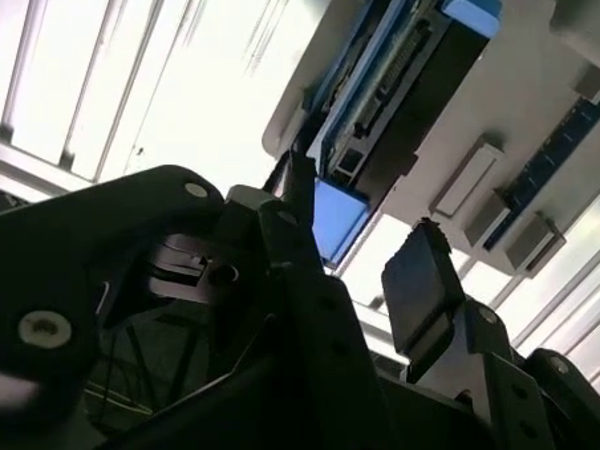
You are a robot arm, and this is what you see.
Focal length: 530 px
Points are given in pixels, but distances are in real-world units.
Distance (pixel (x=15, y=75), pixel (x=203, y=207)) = 0.289 meters
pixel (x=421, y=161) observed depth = 0.334 meters
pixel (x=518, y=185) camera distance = 0.331 meters
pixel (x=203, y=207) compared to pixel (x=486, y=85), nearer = pixel (x=203, y=207)
